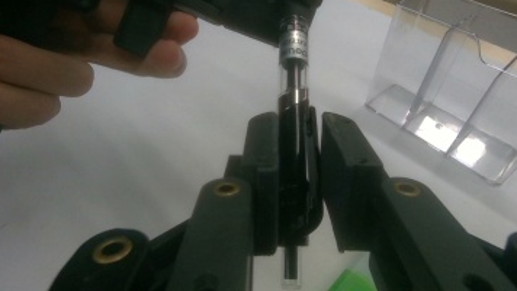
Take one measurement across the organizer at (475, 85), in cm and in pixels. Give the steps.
Physical span ≈ 11.8 cm
Opposite edges: (452, 157), (501, 11)
Span in pixels = sqrt((501 - 452)^2 + (157 - 11)^2) = 154 px
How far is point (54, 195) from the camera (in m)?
0.212
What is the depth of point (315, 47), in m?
0.380
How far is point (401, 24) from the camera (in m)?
0.240
